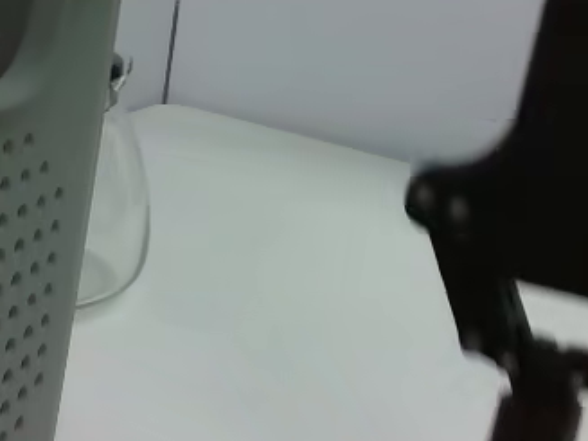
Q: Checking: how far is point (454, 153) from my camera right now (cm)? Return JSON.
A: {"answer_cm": 89.7}
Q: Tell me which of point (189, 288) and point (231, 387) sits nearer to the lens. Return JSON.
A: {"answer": "point (231, 387)"}
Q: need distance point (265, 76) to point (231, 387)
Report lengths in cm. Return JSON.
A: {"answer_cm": 49.2}
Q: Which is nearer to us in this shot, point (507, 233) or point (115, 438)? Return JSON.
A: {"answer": "point (507, 233)"}
